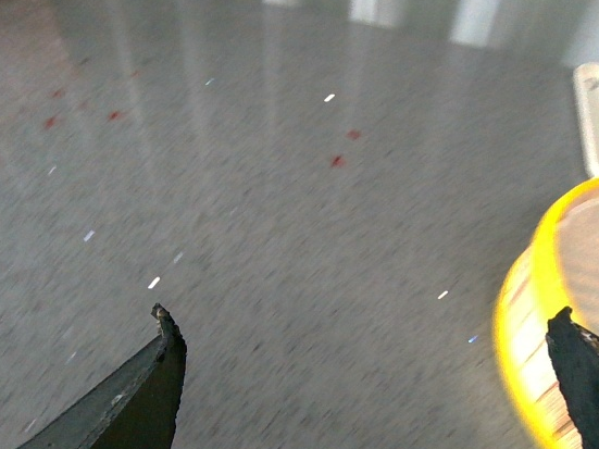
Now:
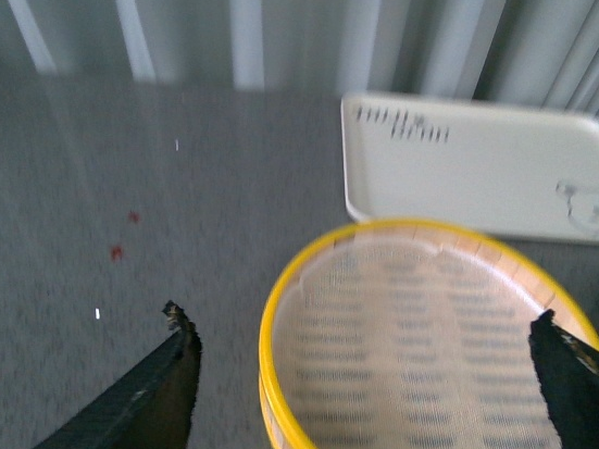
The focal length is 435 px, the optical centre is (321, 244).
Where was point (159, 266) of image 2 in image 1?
[380, 183]
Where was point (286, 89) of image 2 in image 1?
[510, 49]
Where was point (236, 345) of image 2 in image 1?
[465, 276]
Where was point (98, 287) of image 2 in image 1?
[319, 188]
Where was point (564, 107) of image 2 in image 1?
out of view
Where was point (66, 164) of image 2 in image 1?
[290, 80]
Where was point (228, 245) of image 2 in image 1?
[453, 179]
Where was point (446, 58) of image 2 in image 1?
out of view
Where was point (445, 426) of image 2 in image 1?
out of view
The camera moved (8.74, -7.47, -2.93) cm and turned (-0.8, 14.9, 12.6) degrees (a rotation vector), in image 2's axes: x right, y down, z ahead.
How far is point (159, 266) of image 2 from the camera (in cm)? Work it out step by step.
Same point in image 1: (380, 183)
Lens distortion: small
Without the rotation = (380, 183) rotated by (0.8, -14.9, -12.6) degrees = (252, 178)
Parallax in x = 252 − 159 = 93 px
Pixels from centre = 252 − 321 = -69 px
Depth = (focal length × move right − pixels from centre × move ahead) / parallax = (435 × 8.74 − (-69) × (-2.93)) / 93 = (3801.9 − 202.17) / 93 = 3599.73 / 93 = 38.7 cm
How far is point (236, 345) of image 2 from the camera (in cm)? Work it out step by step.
Same point in image 1: (465, 276)
Lens distortion: small
Without the rotation = (465, 276) rotated by (0.8, -14.9, -12.6) degrees = (350, 250)
Parallax in x = 350 − 236 = 114 px
Pixels from centre = 350 − 321 = 29 px
Depth = (focal length × move right − pixels from centre × move ahead) / parallax = (435 × 8.74 − 29 × (-2.93)) / 114 = (3801.9 − (-84.97)) / 114 = 3886.87 / 114 = 34.1 cm
